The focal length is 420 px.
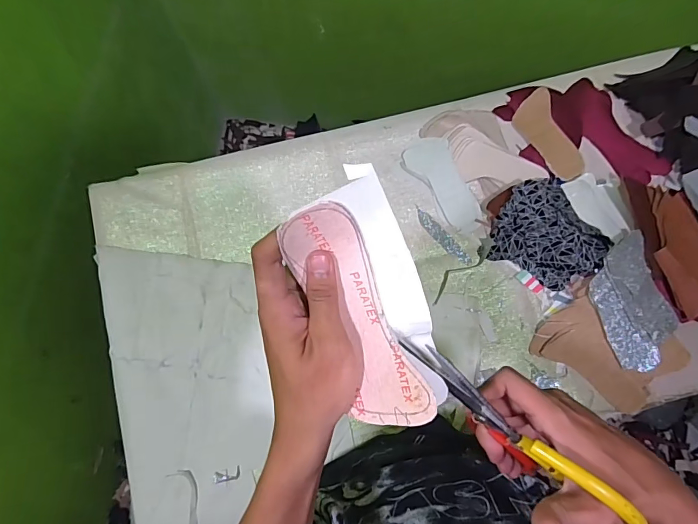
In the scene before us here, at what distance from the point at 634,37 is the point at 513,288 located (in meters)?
0.848

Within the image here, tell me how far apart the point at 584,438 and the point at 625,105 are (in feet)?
2.375

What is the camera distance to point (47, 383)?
94.2 cm

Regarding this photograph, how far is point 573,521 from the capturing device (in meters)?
0.231

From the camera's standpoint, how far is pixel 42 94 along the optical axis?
2.770ft

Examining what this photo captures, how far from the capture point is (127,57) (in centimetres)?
107.2

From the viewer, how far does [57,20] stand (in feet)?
2.808

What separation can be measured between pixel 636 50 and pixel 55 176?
139.2cm

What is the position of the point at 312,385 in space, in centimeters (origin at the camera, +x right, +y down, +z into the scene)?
(-2.2, 7.7, 25.4)

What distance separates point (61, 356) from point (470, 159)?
972 mm

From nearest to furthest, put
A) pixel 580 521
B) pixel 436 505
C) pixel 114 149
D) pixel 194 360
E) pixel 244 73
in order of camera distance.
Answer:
pixel 580 521, pixel 436 505, pixel 194 360, pixel 114 149, pixel 244 73

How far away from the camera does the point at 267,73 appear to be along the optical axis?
1408 mm

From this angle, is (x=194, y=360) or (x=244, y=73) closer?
(x=194, y=360)

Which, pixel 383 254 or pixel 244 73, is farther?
pixel 244 73

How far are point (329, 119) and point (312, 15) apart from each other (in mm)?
435

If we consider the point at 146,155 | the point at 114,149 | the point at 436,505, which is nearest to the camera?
the point at 436,505

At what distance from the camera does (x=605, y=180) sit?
0.708 metres

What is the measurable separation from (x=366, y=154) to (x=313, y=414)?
0.588 m

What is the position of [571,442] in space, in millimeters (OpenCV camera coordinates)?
(154, 125, 270)

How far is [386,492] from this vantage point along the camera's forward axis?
0.368 m

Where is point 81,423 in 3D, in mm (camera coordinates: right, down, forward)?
(-648, 396, 1029)

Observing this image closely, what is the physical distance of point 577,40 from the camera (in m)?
1.152
